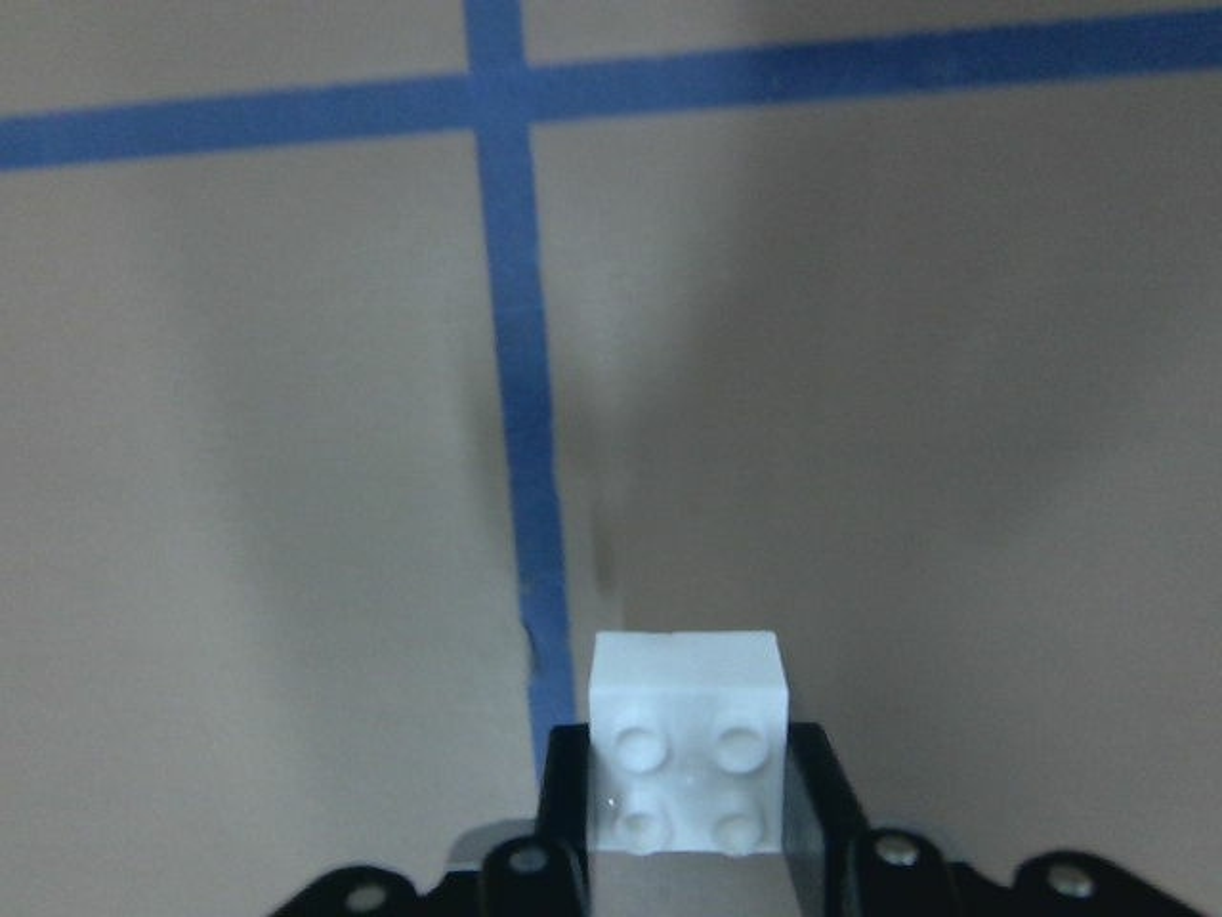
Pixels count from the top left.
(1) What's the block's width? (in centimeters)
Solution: 3.1
